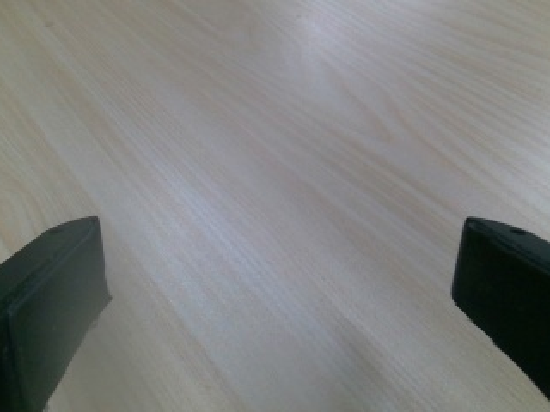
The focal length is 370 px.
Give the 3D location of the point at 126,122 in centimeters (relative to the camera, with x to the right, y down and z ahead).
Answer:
(-7.6, -4.3, 18.6)

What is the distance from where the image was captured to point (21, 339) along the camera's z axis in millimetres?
59

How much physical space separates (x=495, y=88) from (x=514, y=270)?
0.174 m

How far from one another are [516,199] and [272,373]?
133 millimetres

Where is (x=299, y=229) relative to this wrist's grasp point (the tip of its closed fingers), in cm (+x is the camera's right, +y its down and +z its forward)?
(1.1, 0.3, 4.8)

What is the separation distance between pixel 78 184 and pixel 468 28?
25.0cm

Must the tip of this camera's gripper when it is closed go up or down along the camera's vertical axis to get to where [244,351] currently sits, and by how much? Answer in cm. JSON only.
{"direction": "down", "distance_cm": 4.6}

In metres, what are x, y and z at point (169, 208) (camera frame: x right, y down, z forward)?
(-0.047, 0.001, 0.161)

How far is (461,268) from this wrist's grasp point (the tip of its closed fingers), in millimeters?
50

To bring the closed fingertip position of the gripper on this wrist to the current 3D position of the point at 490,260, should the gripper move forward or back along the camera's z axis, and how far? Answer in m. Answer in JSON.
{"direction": "back", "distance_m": 0.028}

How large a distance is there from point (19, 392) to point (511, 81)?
10.18 inches

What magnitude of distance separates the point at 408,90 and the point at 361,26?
0.198ft

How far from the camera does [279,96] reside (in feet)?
0.663

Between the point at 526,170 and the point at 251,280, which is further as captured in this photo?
the point at 526,170

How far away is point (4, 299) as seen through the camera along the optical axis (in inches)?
2.28

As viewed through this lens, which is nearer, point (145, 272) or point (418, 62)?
point (145, 272)

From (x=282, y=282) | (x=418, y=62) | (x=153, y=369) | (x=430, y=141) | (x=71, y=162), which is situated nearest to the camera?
(x=153, y=369)

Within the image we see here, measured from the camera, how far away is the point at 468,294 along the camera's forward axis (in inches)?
3.63

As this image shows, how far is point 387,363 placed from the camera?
0.135 meters

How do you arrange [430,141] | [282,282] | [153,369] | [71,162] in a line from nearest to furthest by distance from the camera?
[153,369] → [282,282] → [71,162] → [430,141]

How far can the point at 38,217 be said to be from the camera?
0.507ft

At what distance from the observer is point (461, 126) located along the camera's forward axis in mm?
199

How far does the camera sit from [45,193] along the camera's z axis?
6.33 inches

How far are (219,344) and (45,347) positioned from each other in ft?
0.244

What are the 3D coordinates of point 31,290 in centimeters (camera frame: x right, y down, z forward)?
(-4.3, 1.5, 6.2)

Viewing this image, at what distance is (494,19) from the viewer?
0.253 metres

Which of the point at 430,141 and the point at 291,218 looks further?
the point at 430,141
